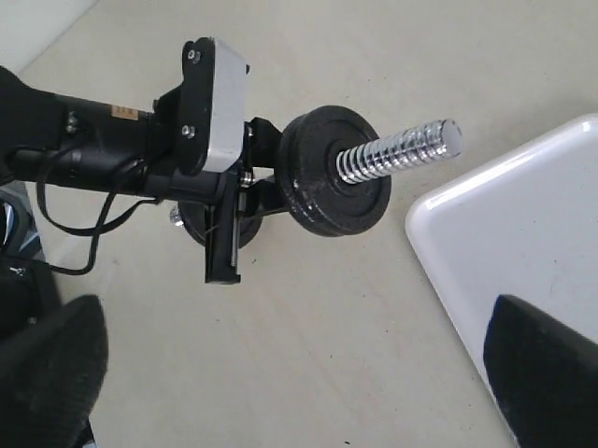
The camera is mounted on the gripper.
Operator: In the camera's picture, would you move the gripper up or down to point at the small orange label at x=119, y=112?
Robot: Up.
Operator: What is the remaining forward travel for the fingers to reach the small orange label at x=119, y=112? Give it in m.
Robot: 0.179 m.
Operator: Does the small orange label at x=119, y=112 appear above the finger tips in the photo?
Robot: Yes.
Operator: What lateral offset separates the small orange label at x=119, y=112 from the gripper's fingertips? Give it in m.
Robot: 0.104 m left.
